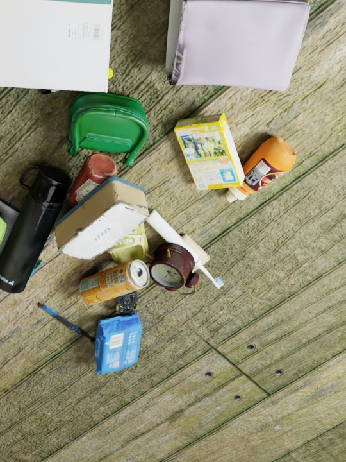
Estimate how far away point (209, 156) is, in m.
1.024
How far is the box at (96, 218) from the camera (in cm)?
100.3
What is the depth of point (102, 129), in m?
0.960
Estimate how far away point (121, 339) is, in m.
1.254
